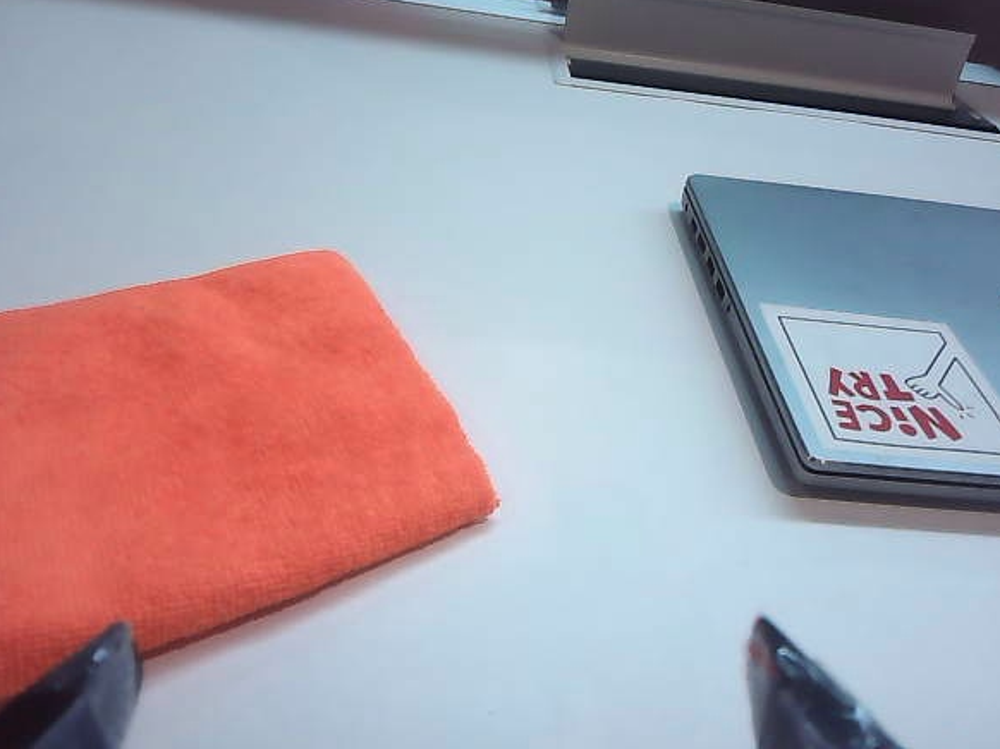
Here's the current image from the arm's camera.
**To make space for a caption beside the orange rag at column 186, row 452, away from the white-and-red sticker at column 892, row 387, should the image be padded on the left or right edge?**
Left.

**If a robot asked for the item further right, in the camera's view, chose wrongly, which did it take, the laptop at column 889, row 318 or the orange rag at column 186, row 452?**
The orange rag.

**If the white-and-red sticker at column 892, row 387 slid straight toward the gripper, which way would it move across this image, left or right?**
Left.

